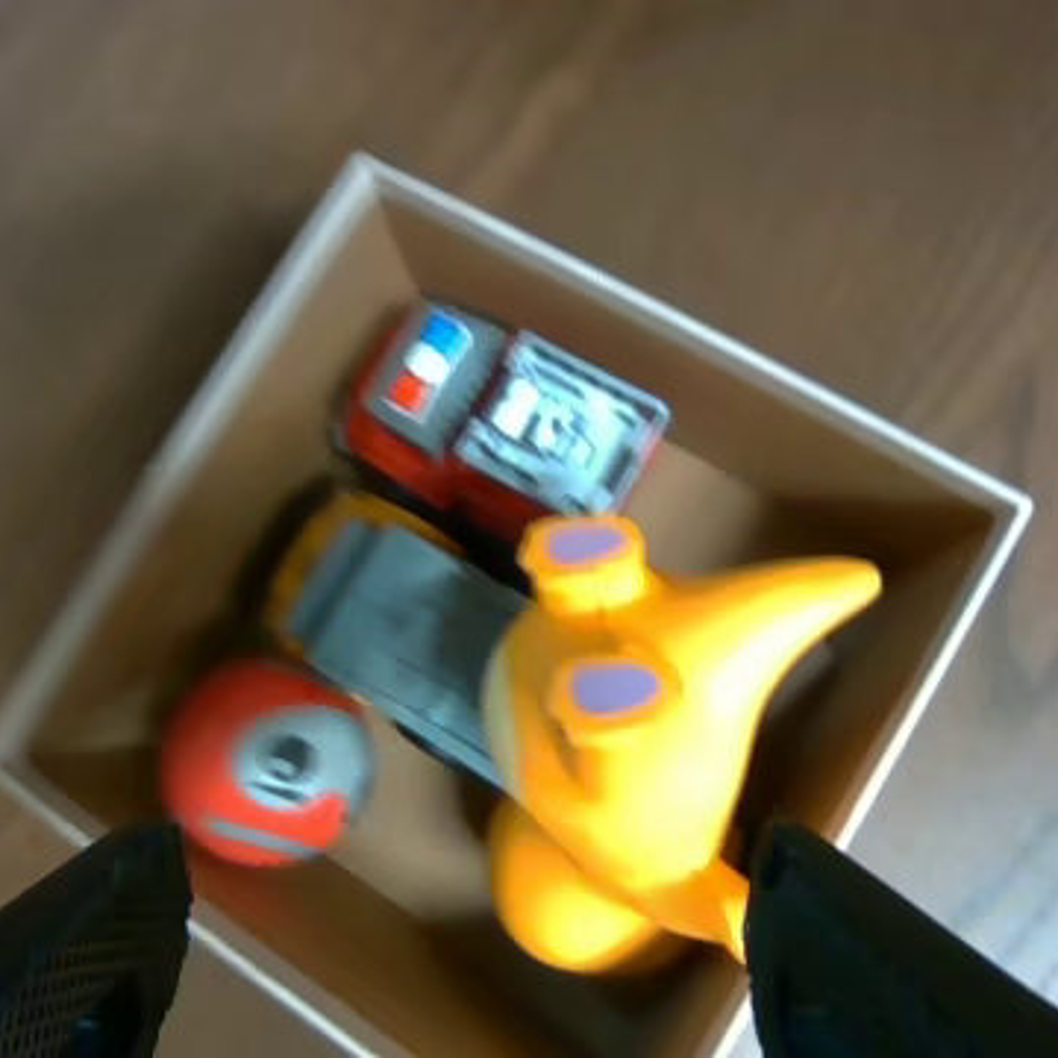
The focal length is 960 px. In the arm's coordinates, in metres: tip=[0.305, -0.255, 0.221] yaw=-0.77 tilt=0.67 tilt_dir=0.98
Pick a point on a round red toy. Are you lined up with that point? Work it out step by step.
Round red toy: pixel (271, 745)
Where the gripper would land if lowered straight down: (520, 791)
Error right in the image ~ -0.068 m
Error up in the image ~ 0.010 m
Image right, in the arm's axes = (cos(yaw), sin(yaw)) = (cos(-0.77), sin(-0.77)) = (0.718, -0.696)
Image up, in the arm's axes = (-sin(yaw), cos(yaw)) = (0.696, 0.718)
Move = error right * image right + error up * image up = -0.068 * (0.718, -0.696) + 0.010 * (0.696, 0.718) = (-0.042, 0.055) m
New position = tip + move = (0.305, -0.255) + (-0.042, 0.055) = (0.263, -0.200) m
Length of the move = sqrt((-0.042)**2 + 0.055**2) = 0.069 m
Lined up (within 0.02 m)? 0.069 >= 0.02, so no
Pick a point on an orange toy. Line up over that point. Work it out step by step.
Orange toy: pixel (636, 671)
Where the gripper would land if lowered straight down: (520, 791)
Error right in the image ~ 0.024 m
Error up in the image ~ 0.025 m
Image right, in the arm's axes = (cos(yaw), sin(yaw)) = (cos(-0.77), sin(-0.77)) = (0.718, -0.696)
Image up, in the arm's axes = (-sin(yaw), cos(yaw)) = (0.696, 0.718)
Move = error right * image right + error up * image up = 0.024 * (0.718, -0.696) + 0.025 * (0.696, 0.718) = (0.035, 0.001) m
New position = tip + move = (0.305, -0.255) + (0.035, 0.001) = (0.340, -0.254) m
Length of the move = sqrt(0.035**2 + 0.001**2) = 0.035 m
Lined up before the move (within 0.02 m)? 0.035 >= 0.02, so no
